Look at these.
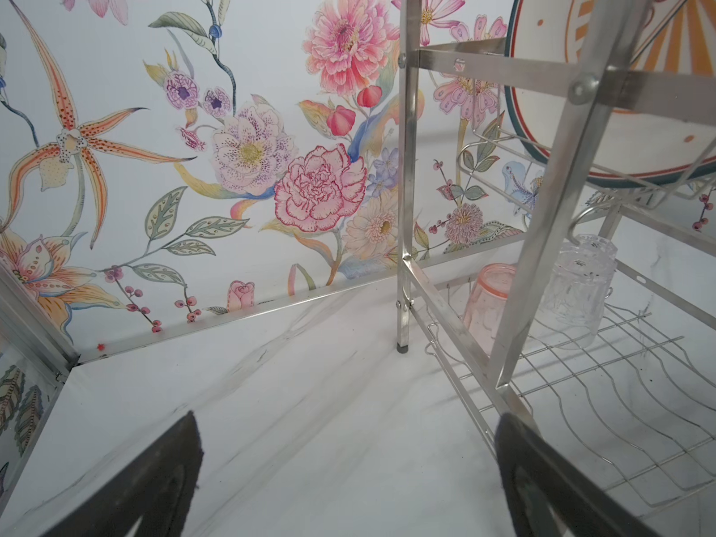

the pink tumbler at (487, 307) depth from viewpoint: 13 in.
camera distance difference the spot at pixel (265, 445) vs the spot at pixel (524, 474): 10 in.
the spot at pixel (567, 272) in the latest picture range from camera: 13 in.
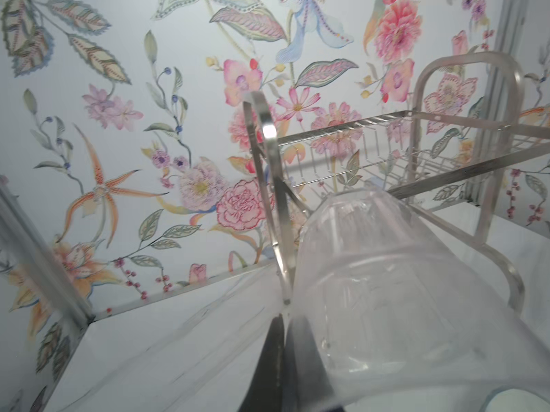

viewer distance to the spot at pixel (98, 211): 21 in.
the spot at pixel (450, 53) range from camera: 23 in.
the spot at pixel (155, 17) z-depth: 17 in.
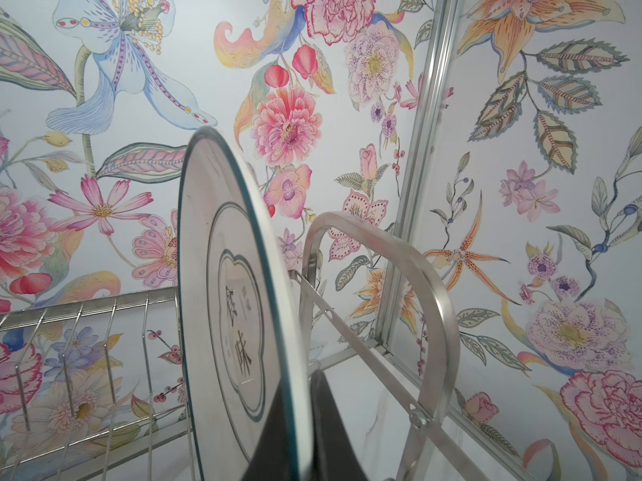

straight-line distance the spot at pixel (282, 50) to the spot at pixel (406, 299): 23 in.
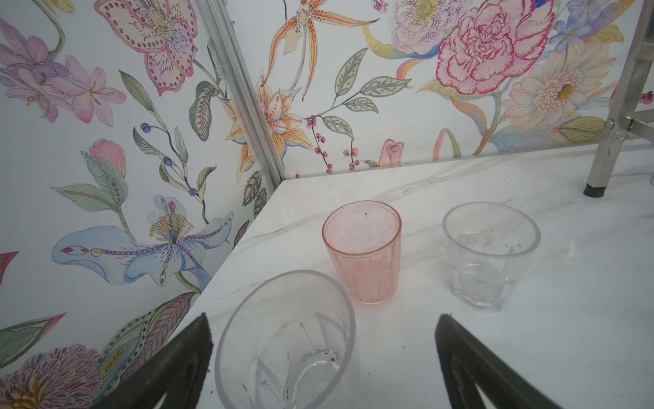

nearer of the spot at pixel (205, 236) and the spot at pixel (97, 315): The spot at pixel (97, 315).
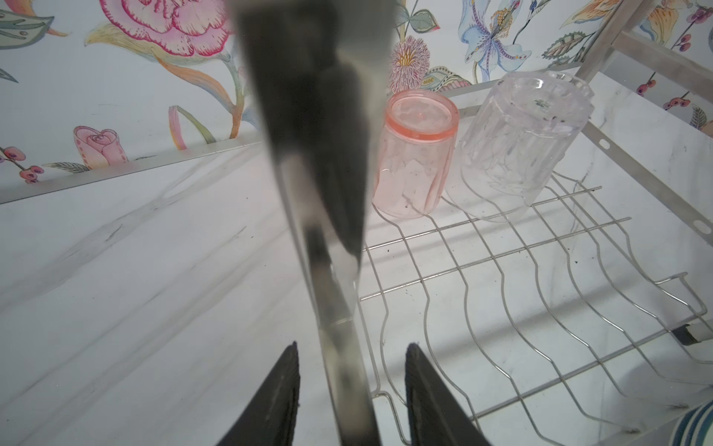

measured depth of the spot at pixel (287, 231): 11 in.
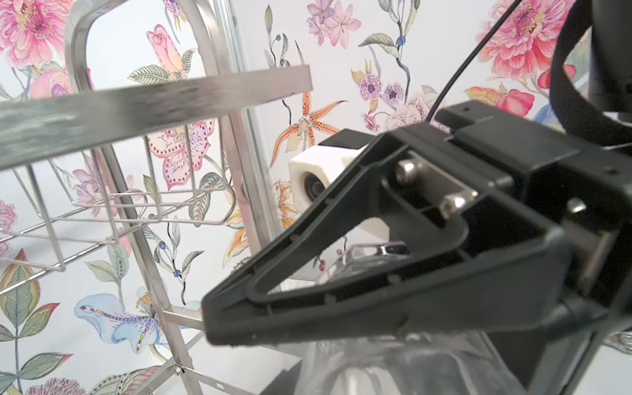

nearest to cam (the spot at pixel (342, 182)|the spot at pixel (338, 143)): The spot at pixel (342, 182).
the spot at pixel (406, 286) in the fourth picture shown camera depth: 10 in.
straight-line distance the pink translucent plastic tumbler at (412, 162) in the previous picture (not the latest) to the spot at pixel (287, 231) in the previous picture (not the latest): 6 in.
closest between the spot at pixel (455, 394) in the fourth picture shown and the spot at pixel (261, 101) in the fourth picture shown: The spot at pixel (455, 394) in the fourth picture shown.
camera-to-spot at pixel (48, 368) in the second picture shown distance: 21 in.
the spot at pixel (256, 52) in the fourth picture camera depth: 18 in.
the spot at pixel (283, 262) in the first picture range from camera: 21 in.
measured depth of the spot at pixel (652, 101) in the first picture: 4 in.
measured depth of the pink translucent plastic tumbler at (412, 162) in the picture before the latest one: 7 in.
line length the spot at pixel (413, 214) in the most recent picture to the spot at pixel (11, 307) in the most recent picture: 20 in.
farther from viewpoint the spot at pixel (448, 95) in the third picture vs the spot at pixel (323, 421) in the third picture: The spot at pixel (448, 95) in the third picture.
